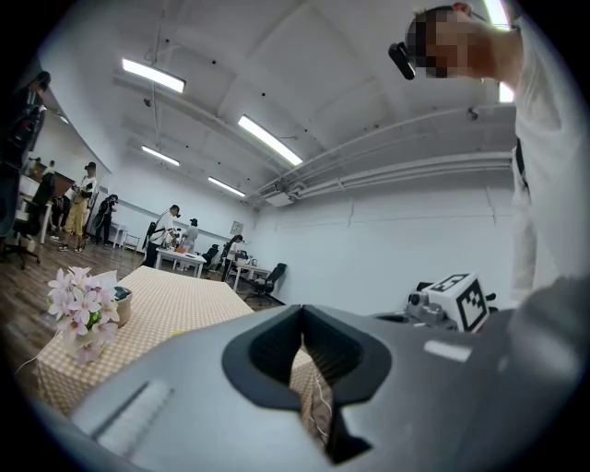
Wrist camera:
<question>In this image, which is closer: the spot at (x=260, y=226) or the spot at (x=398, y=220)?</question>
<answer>the spot at (x=398, y=220)</answer>
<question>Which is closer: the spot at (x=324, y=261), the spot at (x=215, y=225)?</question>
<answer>the spot at (x=324, y=261)</answer>
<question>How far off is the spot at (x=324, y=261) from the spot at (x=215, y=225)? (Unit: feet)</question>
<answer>about 13.4 feet</answer>
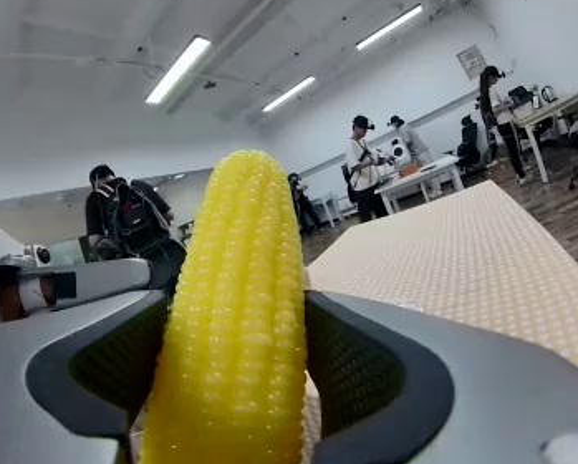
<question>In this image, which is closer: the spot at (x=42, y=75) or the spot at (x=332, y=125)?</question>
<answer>the spot at (x=42, y=75)</answer>
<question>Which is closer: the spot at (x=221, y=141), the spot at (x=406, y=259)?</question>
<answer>the spot at (x=406, y=259)</answer>
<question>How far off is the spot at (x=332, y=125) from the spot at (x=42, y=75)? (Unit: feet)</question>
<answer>about 17.8 feet</answer>
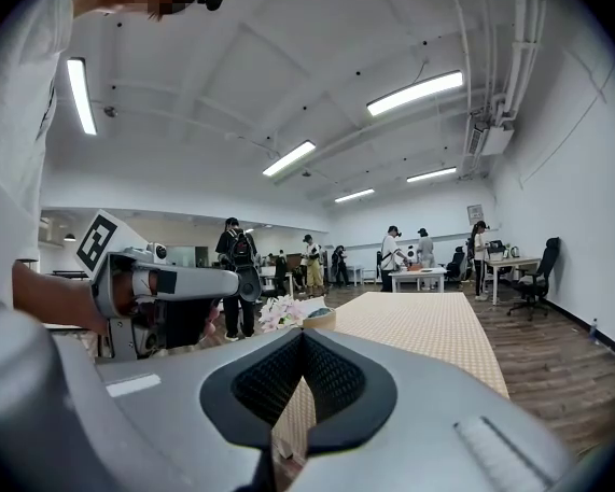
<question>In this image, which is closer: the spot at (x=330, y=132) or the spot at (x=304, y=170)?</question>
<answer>the spot at (x=330, y=132)</answer>
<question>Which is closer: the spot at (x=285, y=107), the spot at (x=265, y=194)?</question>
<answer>the spot at (x=285, y=107)</answer>
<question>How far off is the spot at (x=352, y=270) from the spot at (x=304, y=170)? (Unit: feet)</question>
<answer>about 12.4 feet</answer>
